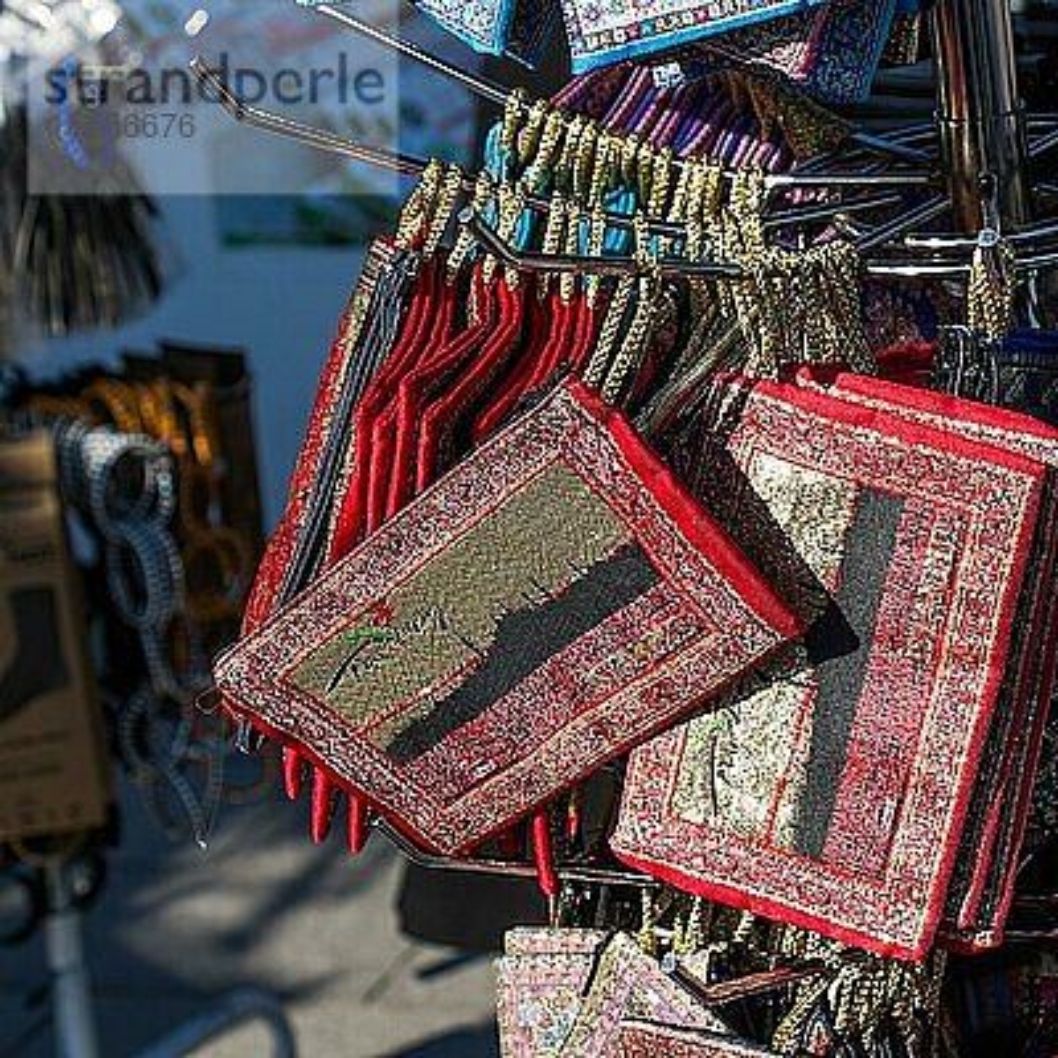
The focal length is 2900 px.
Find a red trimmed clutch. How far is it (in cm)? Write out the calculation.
Location: (509, 630)
Edge pixels: (276, 736), (715, 530)
Size in pixels = sqrt((715 - 276)^2 + (736 - 530)^2) = 485 px
Physical size: about 15.5 cm
Distance = focal length * physical size / size in pixels = 2900 * 15.5 / 485 = 92.7 cm
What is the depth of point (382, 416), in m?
0.917
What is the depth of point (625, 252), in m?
0.963
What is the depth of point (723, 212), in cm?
94.8
